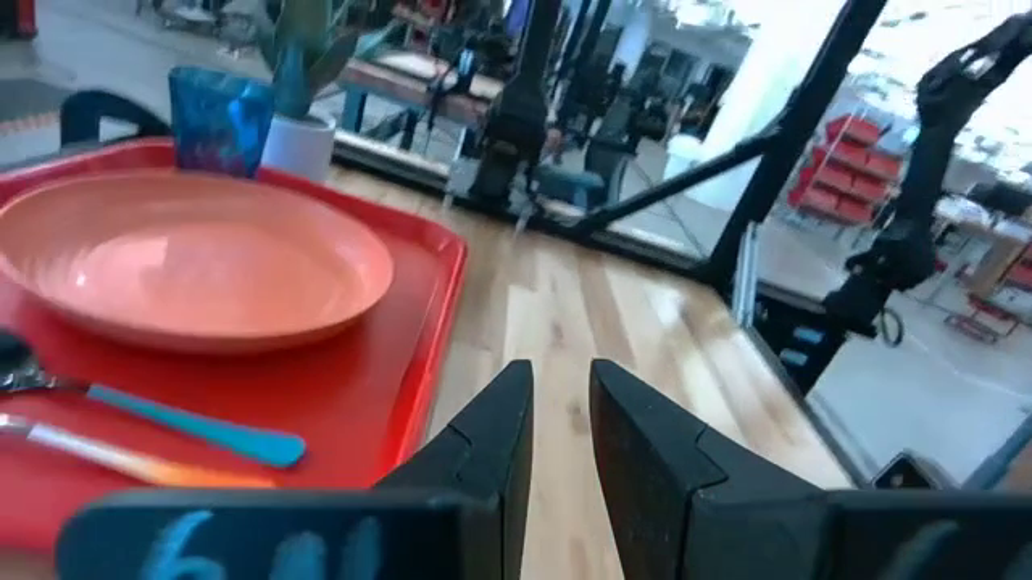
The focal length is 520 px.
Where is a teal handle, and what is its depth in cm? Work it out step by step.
Pixel: (274, 448)
Edge pixels: (120, 409), (301, 455)
Apparent size = sqrt((301 - 120)^2 + (455 - 409)^2) = 187 px
True size ≈ 9.7 cm
Distance = focal length * true size / apparent size = 520 * 9.7 / 187 = 27.0 cm
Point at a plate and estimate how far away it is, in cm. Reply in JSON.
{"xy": [191, 263], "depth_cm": 40.7}
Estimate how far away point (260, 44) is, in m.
0.568
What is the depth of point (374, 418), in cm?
32.9
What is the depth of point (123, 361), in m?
0.301
